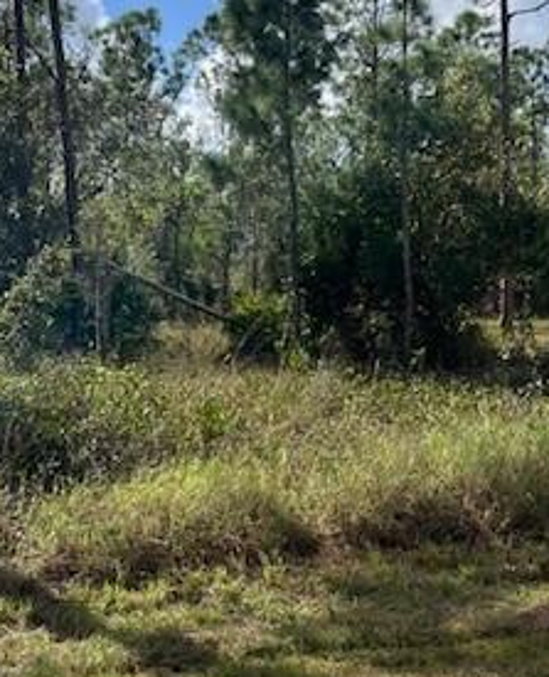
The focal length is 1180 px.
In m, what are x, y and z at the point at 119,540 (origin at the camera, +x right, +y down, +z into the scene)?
(-0.80, 1.03, 6.07)

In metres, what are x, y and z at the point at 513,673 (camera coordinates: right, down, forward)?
(0.89, 1.25, 4.51)

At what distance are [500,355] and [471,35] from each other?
17.4 m

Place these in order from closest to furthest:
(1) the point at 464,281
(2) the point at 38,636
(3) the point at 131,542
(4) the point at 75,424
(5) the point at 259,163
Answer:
(2) the point at 38,636 → (3) the point at 131,542 → (4) the point at 75,424 → (1) the point at 464,281 → (5) the point at 259,163

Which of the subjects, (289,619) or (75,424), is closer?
(289,619)

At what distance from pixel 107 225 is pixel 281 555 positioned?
1964 cm

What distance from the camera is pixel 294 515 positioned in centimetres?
638

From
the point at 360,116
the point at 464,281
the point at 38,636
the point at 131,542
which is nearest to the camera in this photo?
the point at 38,636

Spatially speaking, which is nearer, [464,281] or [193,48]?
[464,281]

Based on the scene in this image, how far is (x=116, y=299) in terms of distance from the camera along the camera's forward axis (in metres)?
17.6

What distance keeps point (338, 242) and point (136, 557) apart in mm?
12927

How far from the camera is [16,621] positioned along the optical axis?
5.33 m

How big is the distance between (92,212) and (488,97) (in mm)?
10745

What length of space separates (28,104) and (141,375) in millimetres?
12981

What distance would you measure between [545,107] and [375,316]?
74.5 ft

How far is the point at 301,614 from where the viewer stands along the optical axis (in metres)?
5.42

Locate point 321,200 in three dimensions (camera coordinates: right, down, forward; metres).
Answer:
(0.77, -2.30, 19.51)

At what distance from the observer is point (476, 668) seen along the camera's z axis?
4.59 m

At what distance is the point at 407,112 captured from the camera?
1810 centimetres

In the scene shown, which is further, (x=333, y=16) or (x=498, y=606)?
(x=333, y=16)

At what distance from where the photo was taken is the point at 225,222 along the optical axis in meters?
35.0

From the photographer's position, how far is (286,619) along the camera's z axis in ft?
17.6

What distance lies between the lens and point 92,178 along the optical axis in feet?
88.7
